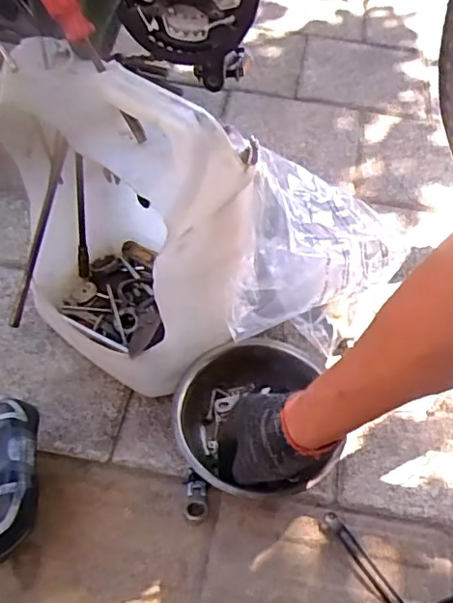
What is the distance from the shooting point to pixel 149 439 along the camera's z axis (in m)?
0.644

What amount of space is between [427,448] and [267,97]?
69.6 centimetres

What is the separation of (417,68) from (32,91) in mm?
914

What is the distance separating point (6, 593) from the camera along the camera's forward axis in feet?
1.777

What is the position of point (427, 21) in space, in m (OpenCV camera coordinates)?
(0.448, -0.623, 1.284)

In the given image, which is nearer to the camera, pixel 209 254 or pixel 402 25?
pixel 209 254

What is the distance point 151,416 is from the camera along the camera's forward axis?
66.3 cm

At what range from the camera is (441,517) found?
604 mm

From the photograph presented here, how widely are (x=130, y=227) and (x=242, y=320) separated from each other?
27.7 centimetres

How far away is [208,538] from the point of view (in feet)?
1.915

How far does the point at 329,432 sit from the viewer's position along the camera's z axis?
0.486m

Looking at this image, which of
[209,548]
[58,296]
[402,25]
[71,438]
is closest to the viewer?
[209,548]

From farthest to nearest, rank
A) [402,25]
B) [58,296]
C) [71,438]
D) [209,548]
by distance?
1. [402,25]
2. [58,296]
3. [71,438]
4. [209,548]

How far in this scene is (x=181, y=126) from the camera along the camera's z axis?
1.445ft

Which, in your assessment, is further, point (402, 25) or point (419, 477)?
point (402, 25)

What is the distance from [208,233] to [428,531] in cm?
39.1

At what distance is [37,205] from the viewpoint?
617mm

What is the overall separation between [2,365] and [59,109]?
1.111 feet

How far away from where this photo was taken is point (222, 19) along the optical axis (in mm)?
676

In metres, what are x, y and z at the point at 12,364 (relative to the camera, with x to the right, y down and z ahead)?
(-0.257, 0.076, 0.695)

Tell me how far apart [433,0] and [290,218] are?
3.461 ft

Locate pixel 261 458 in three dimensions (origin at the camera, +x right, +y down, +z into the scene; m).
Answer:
(0.032, 0.143, 0.513)

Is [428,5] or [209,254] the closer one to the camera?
[209,254]
